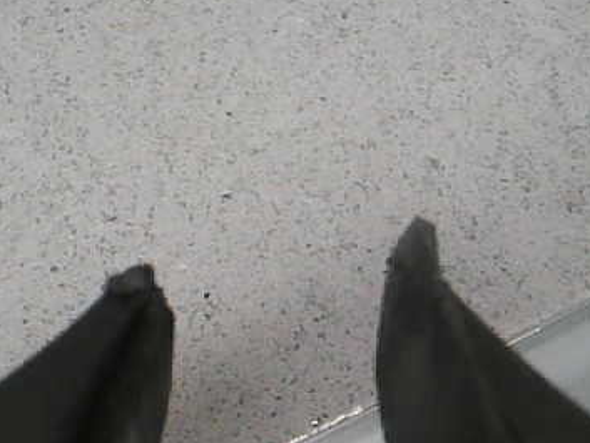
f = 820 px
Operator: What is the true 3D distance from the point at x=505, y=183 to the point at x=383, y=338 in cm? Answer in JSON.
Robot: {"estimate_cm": 23}
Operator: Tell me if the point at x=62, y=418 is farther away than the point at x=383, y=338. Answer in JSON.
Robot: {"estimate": false}
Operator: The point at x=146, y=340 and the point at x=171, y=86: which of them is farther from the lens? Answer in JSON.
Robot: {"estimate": "point at x=171, y=86"}
